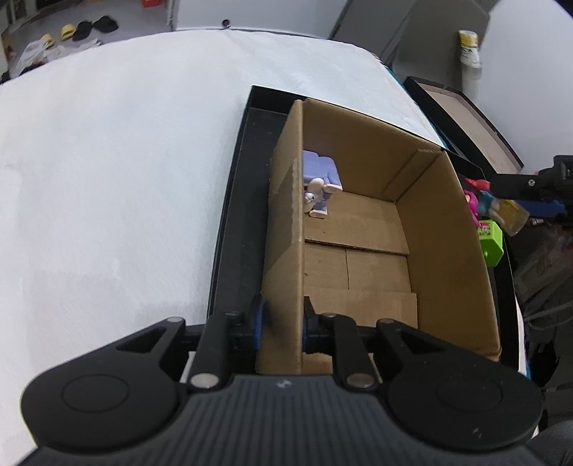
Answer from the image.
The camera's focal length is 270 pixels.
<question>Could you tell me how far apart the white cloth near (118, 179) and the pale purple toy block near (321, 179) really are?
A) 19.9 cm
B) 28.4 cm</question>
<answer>A</answer>
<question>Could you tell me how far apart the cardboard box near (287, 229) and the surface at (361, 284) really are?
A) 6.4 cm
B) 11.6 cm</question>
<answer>B</answer>
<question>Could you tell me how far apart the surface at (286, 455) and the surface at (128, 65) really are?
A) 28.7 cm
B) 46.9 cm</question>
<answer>B</answer>
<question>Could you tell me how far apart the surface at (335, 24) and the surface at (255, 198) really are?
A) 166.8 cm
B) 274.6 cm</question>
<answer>A</answer>
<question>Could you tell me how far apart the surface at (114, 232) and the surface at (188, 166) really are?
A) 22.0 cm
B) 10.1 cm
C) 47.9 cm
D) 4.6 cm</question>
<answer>B</answer>
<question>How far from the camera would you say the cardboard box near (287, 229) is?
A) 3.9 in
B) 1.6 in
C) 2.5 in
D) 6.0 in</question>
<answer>D</answer>
